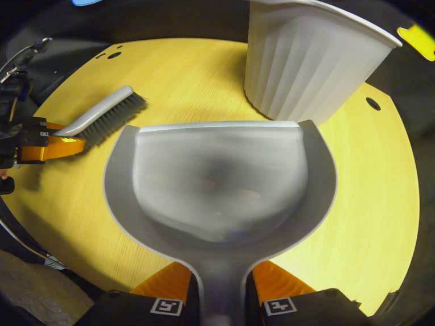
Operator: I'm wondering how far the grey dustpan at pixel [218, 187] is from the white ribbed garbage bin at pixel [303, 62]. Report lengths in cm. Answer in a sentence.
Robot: I get 17.3 cm.
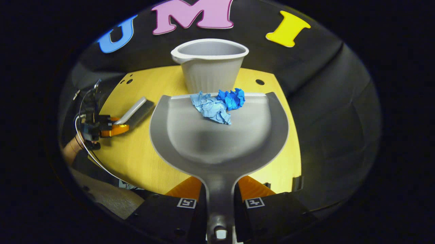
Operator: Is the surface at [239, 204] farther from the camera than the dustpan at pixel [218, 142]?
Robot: No
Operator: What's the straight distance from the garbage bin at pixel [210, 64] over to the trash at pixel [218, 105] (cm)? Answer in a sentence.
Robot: The distance is about 14.0 cm.
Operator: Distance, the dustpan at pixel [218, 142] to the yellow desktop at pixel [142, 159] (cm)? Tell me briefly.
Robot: 30.4 cm
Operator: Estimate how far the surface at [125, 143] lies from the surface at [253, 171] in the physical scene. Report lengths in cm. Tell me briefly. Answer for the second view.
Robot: Around 45.0 cm.
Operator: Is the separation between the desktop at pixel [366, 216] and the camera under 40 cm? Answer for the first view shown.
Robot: Yes
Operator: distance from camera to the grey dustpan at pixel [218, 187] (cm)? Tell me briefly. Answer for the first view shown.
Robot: 16.9 cm, roughly.
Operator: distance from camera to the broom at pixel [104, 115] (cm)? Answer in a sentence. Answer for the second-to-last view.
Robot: That's 23.9 cm.
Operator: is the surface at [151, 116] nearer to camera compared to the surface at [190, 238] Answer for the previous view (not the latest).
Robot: No
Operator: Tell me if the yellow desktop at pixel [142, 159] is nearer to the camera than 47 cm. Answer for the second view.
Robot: Yes
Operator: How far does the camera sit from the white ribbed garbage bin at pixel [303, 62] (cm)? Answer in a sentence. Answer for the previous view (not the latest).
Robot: It's roughly 14.9 cm from the lens.
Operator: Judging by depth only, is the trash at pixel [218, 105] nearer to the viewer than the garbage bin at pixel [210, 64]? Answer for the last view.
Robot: Yes
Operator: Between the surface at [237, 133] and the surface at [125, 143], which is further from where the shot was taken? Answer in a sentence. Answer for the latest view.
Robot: I think the surface at [125, 143].
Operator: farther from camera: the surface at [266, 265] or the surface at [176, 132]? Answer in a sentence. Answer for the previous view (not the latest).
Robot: That's the surface at [176, 132].
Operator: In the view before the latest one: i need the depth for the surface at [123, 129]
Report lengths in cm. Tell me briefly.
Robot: Roughly 17.3 cm.
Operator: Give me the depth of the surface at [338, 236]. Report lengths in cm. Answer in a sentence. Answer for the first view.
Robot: I'd say 18.0 cm.
